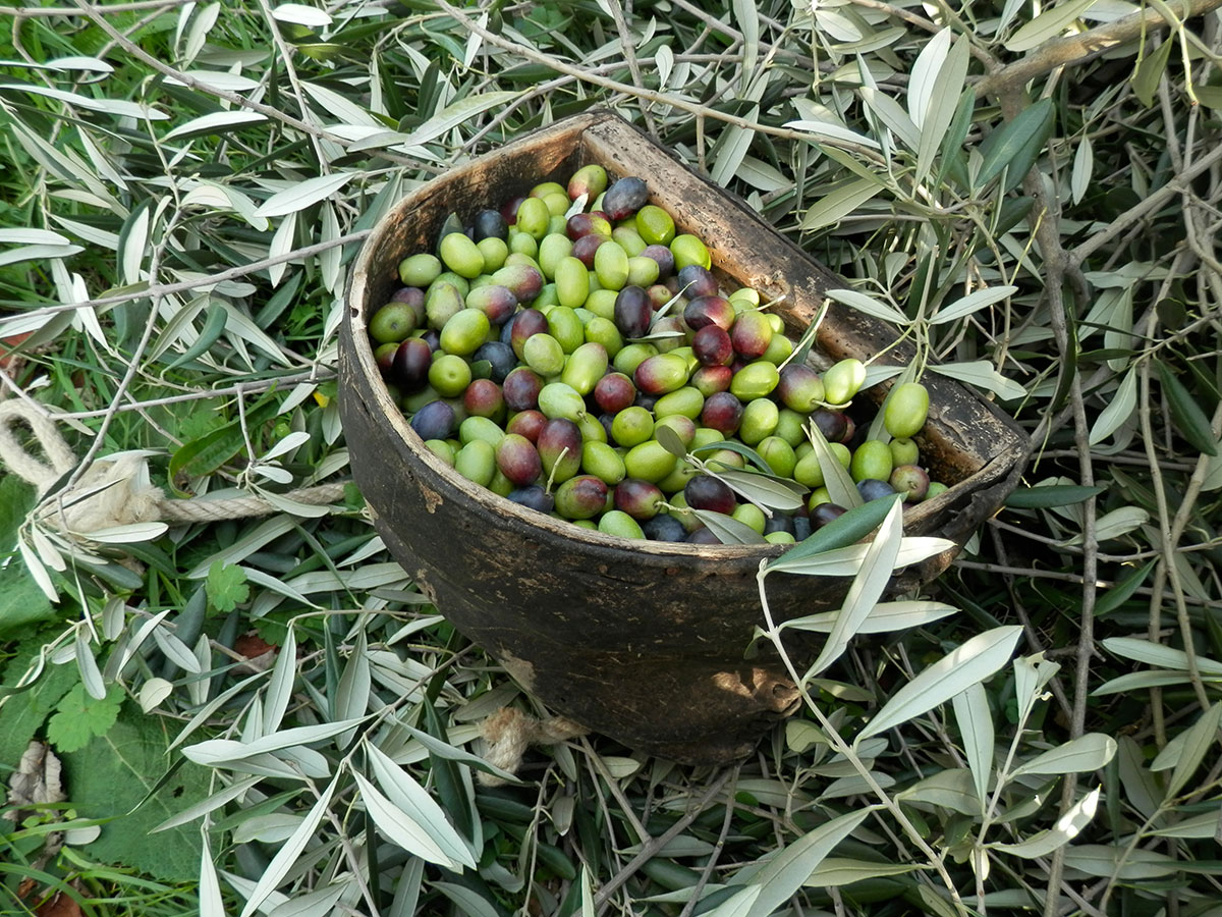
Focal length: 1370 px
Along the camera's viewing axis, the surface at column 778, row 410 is 57.6 centimeters out.
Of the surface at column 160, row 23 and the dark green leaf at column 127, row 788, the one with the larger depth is the surface at column 160, row 23.
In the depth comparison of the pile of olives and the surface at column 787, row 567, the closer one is the surface at column 787, row 567.
